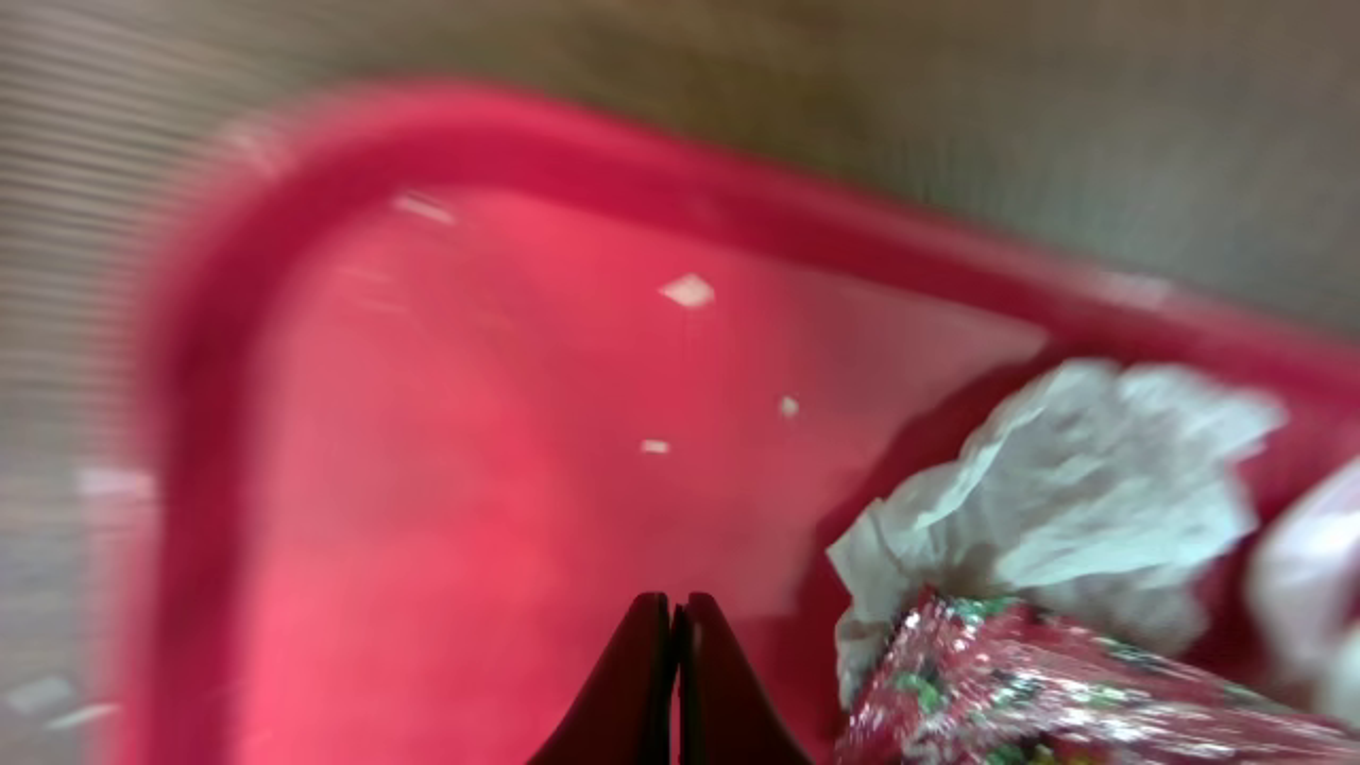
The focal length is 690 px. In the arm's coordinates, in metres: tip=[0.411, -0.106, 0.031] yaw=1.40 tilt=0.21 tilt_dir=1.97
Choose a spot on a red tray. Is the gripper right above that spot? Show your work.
Red tray: at (474, 443)
Spot straight below the gripper: (639, 492)
Error right in the image ≈ -0.029 m
Error up in the image ≈ 0.012 m
Image right, in the arm's axes = (cos(yaw), sin(yaw)) = (cos(1.40), sin(1.40)) = (0.170, 0.985)
Image up, in the arm's axes = (-sin(yaw), cos(yaw)) = (-0.985, 0.170)
Move = error right × image right + error up × image up = -0.029 × (0.170, 0.985) + 0.012 × (-0.985, 0.170) = (-0.017, -0.027) m
Target = tip + move = (0.411, -0.106) + (-0.017, -0.027) = (0.394, -0.133) m
Distance to move = √((-0.017)² + (-0.027)²) = 0.032 m
Lined up (within 0.02 m)? 0.032 ≥ 0.02, so no
